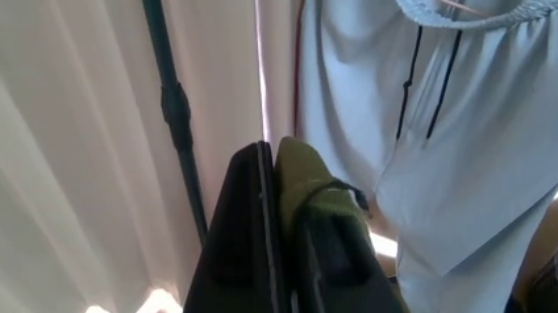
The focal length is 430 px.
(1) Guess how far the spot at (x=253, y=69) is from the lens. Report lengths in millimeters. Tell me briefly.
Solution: Approximately 614 mm.
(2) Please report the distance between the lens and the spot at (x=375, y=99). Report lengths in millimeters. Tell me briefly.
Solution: Approximately 666 mm.
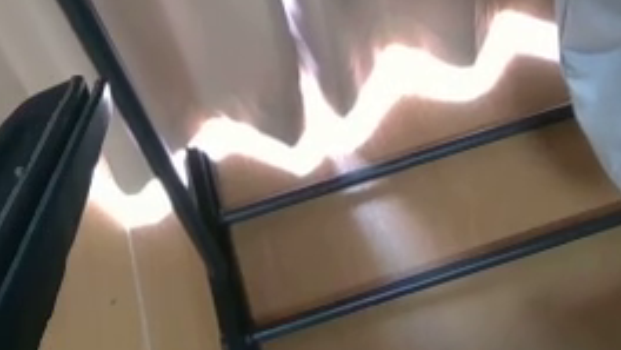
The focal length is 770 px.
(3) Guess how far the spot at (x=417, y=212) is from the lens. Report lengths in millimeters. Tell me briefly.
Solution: Approximately 922 mm.
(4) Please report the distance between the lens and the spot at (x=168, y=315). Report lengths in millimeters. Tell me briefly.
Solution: Approximately 897 mm.
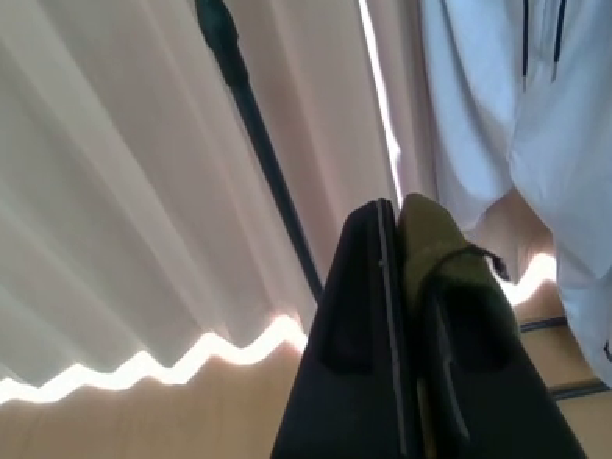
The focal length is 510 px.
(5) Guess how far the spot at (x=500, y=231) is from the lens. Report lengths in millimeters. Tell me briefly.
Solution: Approximately 979 mm.
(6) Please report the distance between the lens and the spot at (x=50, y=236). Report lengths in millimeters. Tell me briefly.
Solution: Approximately 865 mm.
